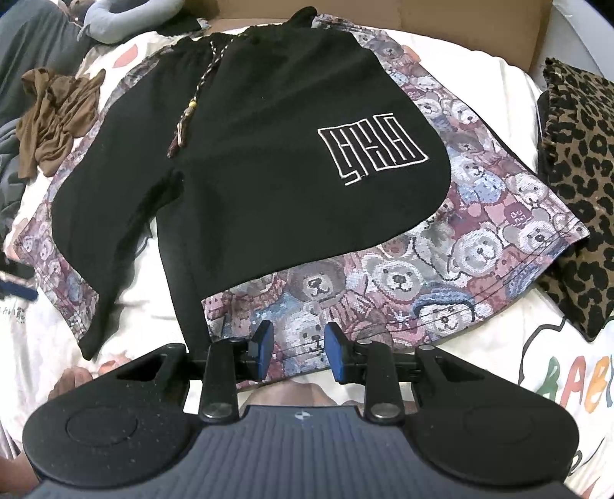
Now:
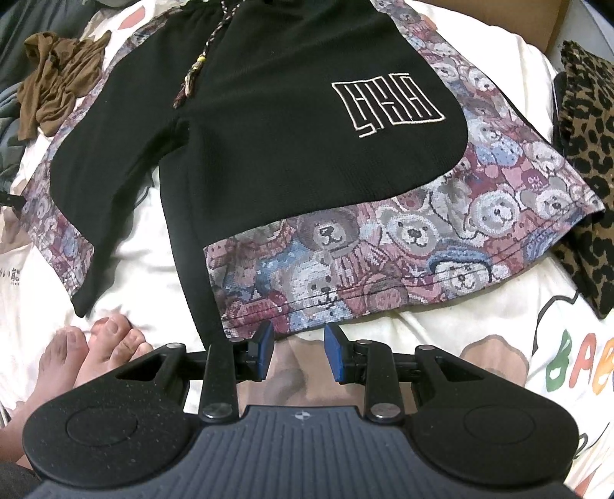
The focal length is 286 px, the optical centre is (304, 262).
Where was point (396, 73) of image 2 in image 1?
[381, 114]
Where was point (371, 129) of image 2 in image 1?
[356, 176]
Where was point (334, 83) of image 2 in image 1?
[320, 129]
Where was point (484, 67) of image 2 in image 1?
[467, 96]
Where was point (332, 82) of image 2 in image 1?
[318, 128]
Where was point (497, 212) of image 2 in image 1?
[480, 251]
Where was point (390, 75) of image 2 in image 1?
[374, 117]
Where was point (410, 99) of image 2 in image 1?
[393, 141]
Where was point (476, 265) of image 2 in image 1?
[459, 306]
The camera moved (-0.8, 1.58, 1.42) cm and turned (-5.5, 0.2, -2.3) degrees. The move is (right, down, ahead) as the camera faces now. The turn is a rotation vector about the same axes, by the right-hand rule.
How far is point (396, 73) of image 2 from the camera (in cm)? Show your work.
In image 1: (381, 114)
Lens distortion: too large to triangulate
Estimated depth ≈ 23.5 cm
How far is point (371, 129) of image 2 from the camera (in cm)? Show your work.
In image 1: (356, 176)
Lens distortion: too large to triangulate
Estimated depth ≈ 21.6 cm
